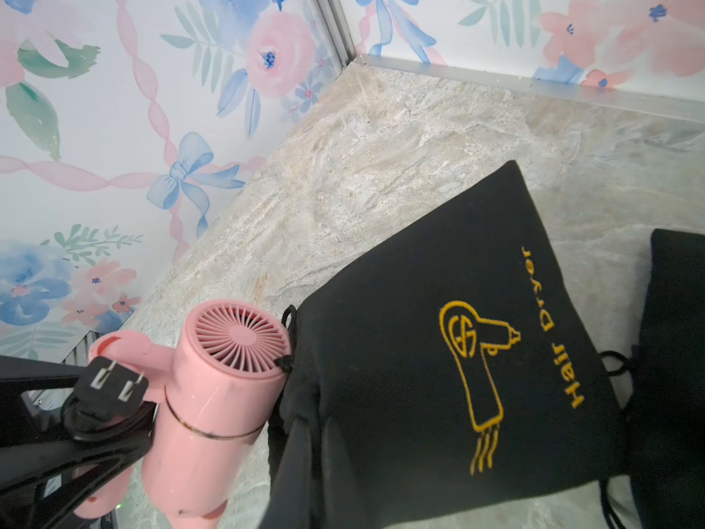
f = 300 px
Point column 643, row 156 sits 305 mm from the camera.
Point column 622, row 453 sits 211 mm from the camera.
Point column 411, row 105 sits 448 mm from the camera.
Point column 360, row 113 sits 484 mm from the camera.
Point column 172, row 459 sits 164 mm from the camera.
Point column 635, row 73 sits 320 mm from the camera.
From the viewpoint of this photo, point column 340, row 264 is 369 mm away.
